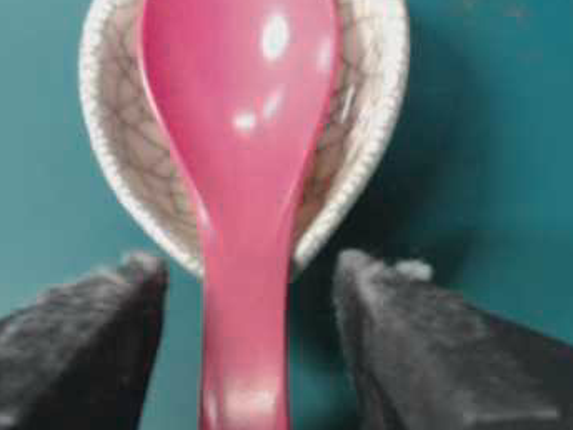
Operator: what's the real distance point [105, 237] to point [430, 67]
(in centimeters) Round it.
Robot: 8 cm
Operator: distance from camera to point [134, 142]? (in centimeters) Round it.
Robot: 21 cm
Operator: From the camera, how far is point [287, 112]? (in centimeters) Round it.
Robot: 19 cm
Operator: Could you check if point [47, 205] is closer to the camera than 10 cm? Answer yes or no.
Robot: no
